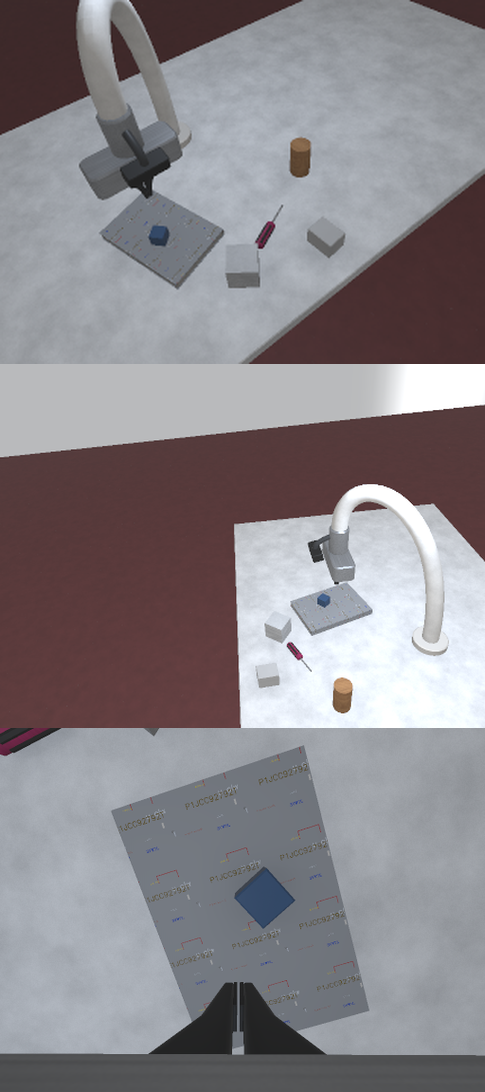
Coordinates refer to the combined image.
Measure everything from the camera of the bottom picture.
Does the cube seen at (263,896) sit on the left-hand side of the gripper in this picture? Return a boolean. False
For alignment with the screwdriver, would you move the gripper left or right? Left
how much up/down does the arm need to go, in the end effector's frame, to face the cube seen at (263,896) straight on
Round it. 3 centimetres up
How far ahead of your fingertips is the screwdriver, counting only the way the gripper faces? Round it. 10 centimetres
